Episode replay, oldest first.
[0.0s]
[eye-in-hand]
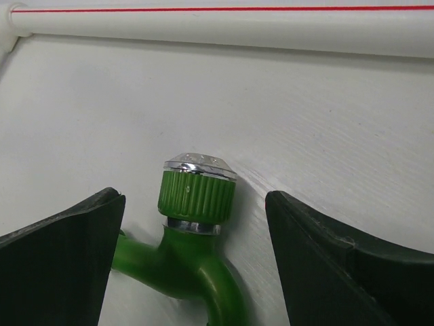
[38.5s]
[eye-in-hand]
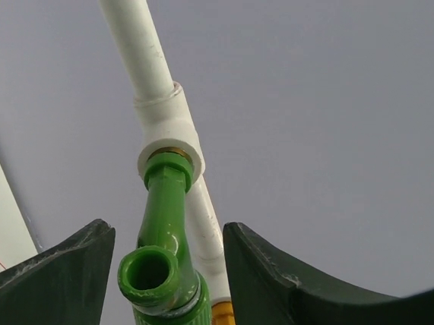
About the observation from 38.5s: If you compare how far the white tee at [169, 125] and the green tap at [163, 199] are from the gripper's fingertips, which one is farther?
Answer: The white tee.
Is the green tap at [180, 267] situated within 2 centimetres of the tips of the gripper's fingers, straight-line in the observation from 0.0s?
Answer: No.
